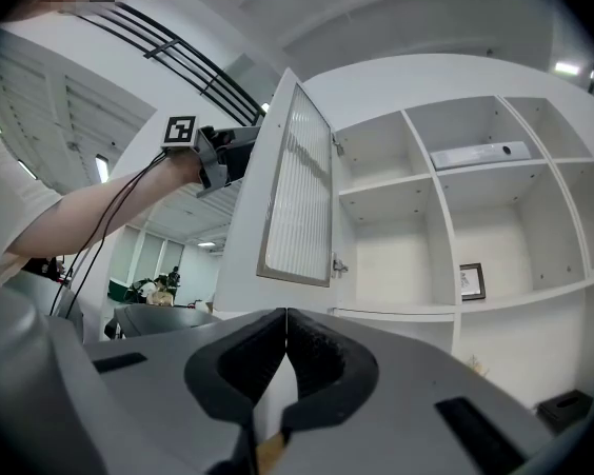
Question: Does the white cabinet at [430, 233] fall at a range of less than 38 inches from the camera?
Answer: Yes.

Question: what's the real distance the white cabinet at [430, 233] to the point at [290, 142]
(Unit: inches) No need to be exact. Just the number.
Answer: 20

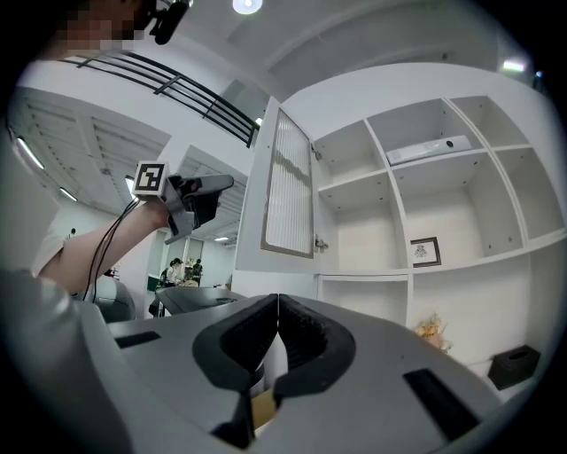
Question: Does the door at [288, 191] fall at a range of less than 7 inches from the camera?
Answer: No.

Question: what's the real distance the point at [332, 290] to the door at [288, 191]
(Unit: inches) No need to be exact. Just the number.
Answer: 16

